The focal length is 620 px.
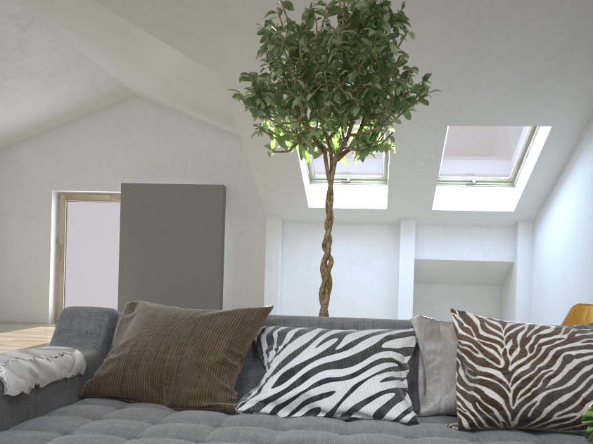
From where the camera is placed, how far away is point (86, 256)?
1035 cm

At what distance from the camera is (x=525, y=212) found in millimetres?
8099

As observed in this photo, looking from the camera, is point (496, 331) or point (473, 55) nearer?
point (496, 331)

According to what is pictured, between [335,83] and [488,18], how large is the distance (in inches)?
130

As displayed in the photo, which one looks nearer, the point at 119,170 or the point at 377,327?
the point at 377,327

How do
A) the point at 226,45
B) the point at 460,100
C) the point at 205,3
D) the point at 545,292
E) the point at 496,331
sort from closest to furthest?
the point at 496,331
the point at 205,3
the point at 226,45
the point at 460,100
the point at 545,292

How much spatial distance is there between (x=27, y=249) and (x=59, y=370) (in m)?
9.17

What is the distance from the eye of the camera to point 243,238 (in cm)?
981

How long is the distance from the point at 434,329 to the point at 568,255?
17.7ft

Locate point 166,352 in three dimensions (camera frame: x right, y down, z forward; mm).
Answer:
(-410, 410, 1946)

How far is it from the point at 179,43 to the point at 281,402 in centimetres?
473

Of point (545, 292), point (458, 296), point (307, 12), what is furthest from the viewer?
point (458, 296)

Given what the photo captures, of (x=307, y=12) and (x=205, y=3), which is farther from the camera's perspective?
(x=205, y=3)

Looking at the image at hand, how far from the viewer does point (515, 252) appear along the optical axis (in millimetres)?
8409

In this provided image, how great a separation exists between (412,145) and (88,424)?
581cm

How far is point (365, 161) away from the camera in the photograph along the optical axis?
8057 mm

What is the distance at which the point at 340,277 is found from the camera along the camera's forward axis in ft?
28.6

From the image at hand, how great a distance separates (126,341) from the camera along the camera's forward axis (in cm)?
203

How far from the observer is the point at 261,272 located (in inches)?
383

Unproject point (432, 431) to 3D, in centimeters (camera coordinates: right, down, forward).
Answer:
(37, 57, 164)

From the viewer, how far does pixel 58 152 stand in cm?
1035

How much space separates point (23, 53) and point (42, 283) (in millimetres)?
3815

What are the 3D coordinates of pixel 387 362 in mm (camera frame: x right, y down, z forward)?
(280, 429, 1872)
